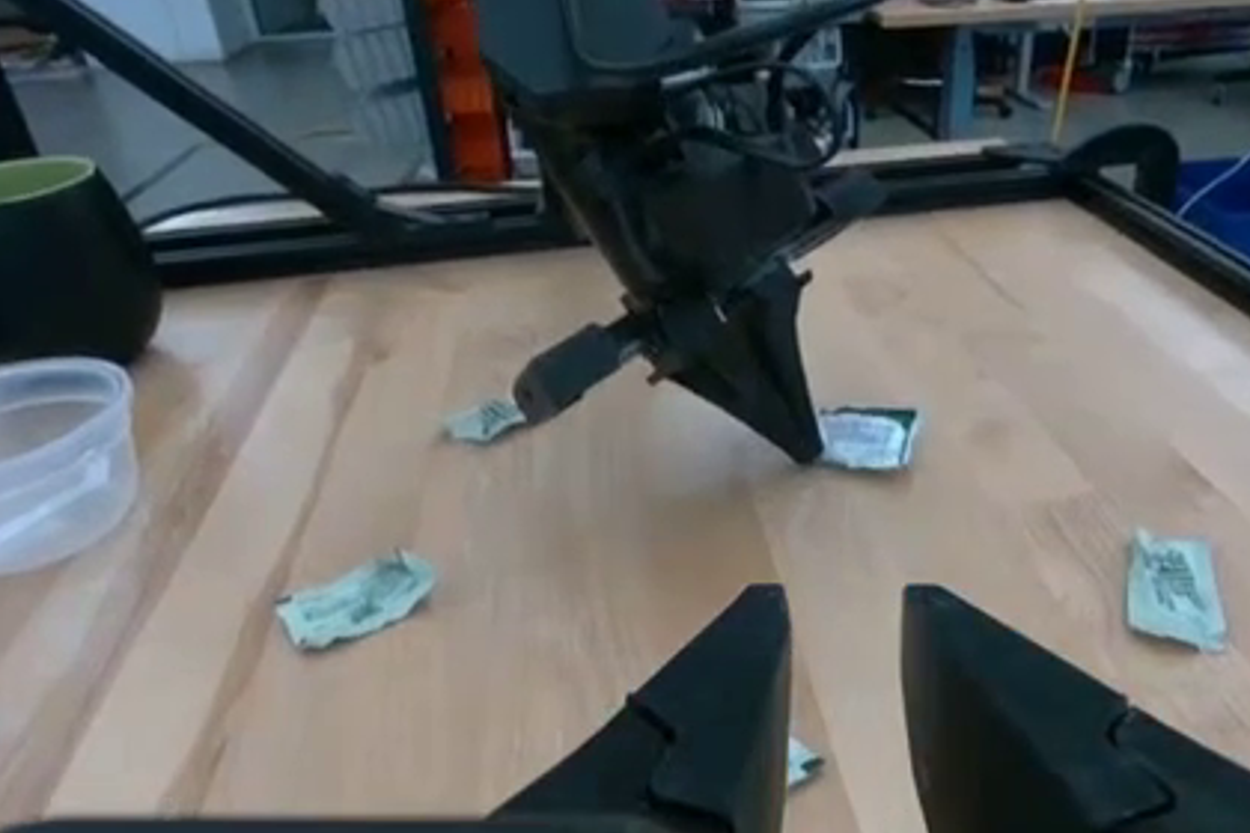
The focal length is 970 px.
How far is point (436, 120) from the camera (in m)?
2.444
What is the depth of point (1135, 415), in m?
0.449
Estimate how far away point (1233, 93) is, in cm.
418.2
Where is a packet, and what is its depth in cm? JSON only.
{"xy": [1174, 587], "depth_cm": 34.2}
